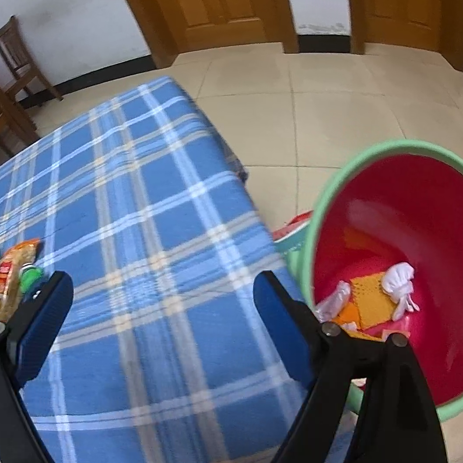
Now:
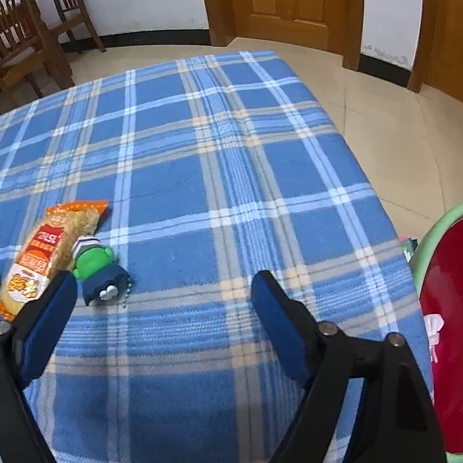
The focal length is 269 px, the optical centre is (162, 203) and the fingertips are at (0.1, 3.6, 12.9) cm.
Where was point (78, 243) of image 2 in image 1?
[22, 269]
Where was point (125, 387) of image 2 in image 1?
[57, 358]
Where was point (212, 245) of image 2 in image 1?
[100, 251]
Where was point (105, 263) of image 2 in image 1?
[36, 277]
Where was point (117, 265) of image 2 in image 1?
[46, 278]
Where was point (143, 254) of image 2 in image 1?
[61, 267]
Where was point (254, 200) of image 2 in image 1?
[129, 212]
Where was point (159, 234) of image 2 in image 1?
[71, 252]
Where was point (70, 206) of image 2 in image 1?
[18, 246]
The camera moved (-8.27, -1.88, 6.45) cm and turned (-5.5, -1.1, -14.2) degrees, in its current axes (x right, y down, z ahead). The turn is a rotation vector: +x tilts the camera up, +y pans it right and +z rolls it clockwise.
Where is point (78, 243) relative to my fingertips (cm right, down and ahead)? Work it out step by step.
Same point in image 1: (22, 269)
Lens distortion: too large to triangulate
Depth: about 16.0 cm
Right of the camera: about -5.2 cm
Down from the camera: about 2.5 cm
From the fingertips = (right, down, depth) - fingertips = (-5.2, 2.5, 16.0) - (0.1, 3.6, 12.9) = (-5.3, -1.1, 3.1) cm
Between the fingers? no
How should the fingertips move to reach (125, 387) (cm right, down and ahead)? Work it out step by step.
Same point in image 1: (57, 358)
Lens distortion: noticeable, but triangulation still works here
Without the rotation = (57, 358) rotated by (5.5, 1.1, 14.2) degrees = (37, 297)
Shift in y = 297 - 387 = -90 px
Pixels from centre = 297 - 203 = 94 px
Depth = (focal length * move down - pixels from centre * move ahead) / shift = (269 * (-1.88) - 94 * 6.45) / (-90) = (-505.72 - 606.3) / (-90) = -1112.02 / (-90) = 12.4 cm
Right of the camera: about -2.0 cm
Down from the camera: about 10.3 cm
From the fingertips = (right, down, depth) - fingertips = (-2.0, 10.3, 12.4) - (0.1, 3.6, 12.9) = (-2.1, 6.7, -0.5) cm
Between the fingers? no
